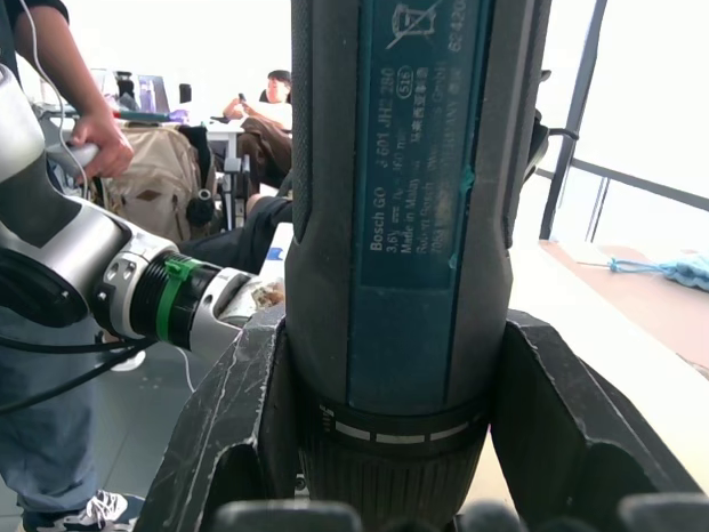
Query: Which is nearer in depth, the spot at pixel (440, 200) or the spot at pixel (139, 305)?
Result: spot at pixel (440, 200)
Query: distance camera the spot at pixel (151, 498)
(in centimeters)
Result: 5.4
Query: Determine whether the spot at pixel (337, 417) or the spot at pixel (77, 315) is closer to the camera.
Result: spot at pixel (337, 417)
